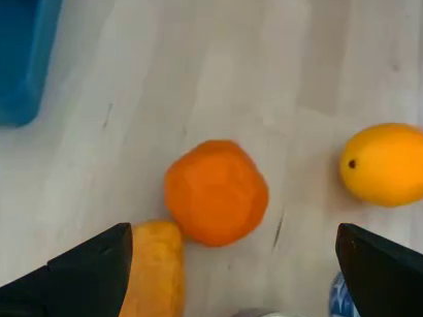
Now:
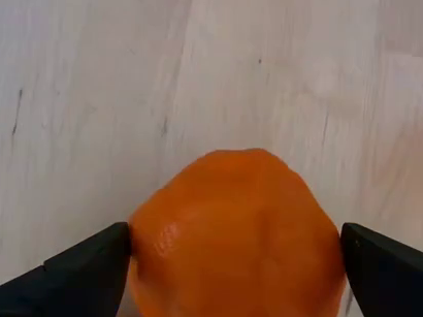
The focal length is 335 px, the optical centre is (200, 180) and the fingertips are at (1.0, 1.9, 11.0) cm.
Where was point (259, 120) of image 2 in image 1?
[236, 135]
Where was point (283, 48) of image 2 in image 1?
[249, 100]
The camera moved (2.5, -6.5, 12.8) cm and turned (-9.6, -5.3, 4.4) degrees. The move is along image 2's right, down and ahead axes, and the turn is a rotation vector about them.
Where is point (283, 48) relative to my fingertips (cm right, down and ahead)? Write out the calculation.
Same point in image 1: (249, 100)
Lens distortion: small, but the shift is too small to rely on once the turn is undone
Estimated depth ≈ 14.9 cm
Right of the camera = (x − centre x) × depth / focal length = (283 − 200) × 14.9 / 335 = 3.7 cm
Down from the camera = (y − centre y) × depth / focal length = (48 − 180) × 14.9 / 335 = -5.9 cm
Offset = (right, down, depth) − fingertips = (3.7, -5.9, 14.9) − (1.0, 1.9, 11.0) = (2.7, -7.8, 3.9) cm
Between the fingers? no
